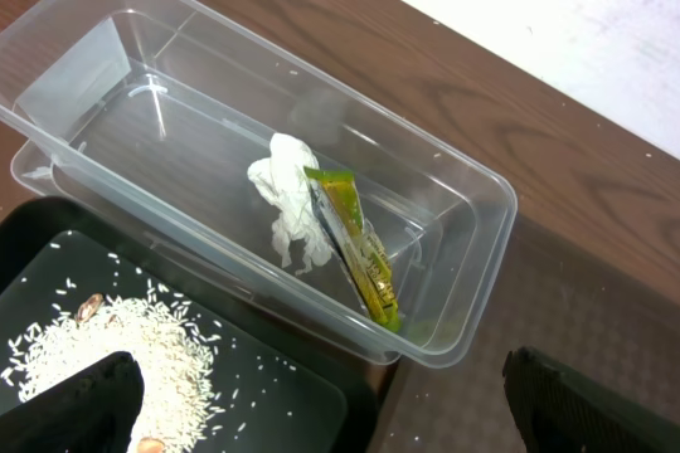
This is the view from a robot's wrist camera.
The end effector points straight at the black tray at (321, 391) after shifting 0cm right and 17cm down.
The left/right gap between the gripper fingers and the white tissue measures 3cm left.
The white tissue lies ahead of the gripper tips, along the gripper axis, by 23cm.
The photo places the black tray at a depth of 30cm.
